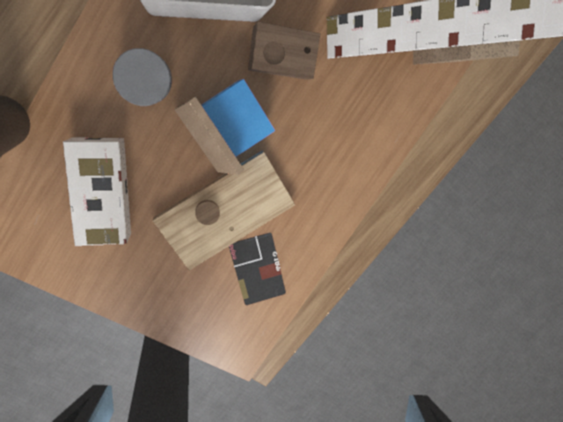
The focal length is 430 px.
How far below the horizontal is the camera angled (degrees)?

70 deg

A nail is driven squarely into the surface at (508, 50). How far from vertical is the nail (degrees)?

0 deg

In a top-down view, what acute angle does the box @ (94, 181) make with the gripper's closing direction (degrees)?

89 deg

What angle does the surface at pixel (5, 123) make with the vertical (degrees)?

6 deg

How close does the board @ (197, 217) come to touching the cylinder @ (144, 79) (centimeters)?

10.1 cm

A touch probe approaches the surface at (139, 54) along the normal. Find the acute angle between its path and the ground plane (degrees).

90 deg

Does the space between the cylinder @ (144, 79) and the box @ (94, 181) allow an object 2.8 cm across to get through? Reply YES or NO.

YES

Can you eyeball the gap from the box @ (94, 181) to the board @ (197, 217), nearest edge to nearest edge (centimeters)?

2.5 cm

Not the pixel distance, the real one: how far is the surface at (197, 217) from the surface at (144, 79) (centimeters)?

15.1 cm

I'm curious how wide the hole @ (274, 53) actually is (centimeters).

2.2 cm

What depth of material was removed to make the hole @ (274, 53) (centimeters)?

0.4 cm

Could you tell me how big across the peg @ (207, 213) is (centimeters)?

2.7 cm

